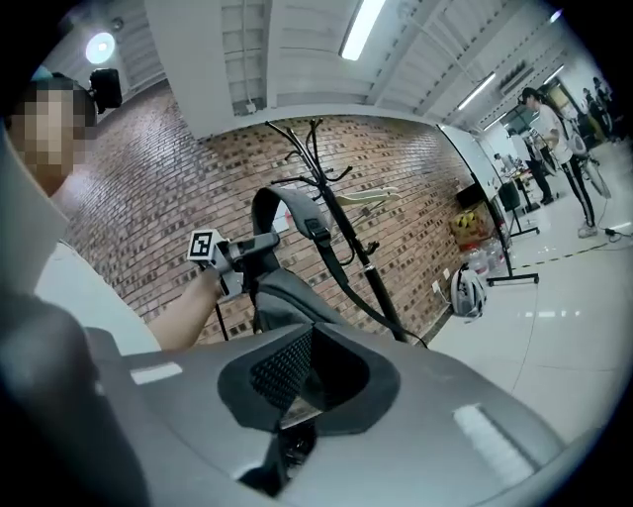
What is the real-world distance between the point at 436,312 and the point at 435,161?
1985mm

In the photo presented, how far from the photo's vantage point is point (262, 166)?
1004 mm

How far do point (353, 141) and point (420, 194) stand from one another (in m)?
0.885

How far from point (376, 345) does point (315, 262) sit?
879mm

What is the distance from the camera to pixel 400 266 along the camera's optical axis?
1095 millimetres

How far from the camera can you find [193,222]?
82.4cm

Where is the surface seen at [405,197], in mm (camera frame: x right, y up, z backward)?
(839, 515, -1259)

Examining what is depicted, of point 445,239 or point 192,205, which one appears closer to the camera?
point 192,205

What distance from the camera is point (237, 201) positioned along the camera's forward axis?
3.008 feet

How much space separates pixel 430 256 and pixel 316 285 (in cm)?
111.2

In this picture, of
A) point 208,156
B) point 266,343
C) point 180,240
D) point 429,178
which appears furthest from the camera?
point 429,178

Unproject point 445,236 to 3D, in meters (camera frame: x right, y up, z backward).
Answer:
(1.389, 0.166, -1.317)

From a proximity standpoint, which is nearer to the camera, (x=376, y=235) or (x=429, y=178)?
(x=376, y=235)

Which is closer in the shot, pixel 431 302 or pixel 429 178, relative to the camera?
pixel 431 302

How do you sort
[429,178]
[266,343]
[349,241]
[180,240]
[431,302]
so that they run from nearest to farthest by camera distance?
1. [266,343]
2. [349,241]
3. [180,240]
4. [431,302]
5. [429,178]

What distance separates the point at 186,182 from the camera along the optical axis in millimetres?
853

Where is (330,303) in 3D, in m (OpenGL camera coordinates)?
(0.089, -0.333, -0.924)

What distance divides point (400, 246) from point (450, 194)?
4.448ft

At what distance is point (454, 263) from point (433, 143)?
2010mm

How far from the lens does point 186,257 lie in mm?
776

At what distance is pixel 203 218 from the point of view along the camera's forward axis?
0.845 m

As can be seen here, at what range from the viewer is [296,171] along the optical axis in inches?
41.43

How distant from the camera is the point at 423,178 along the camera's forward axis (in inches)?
55.61
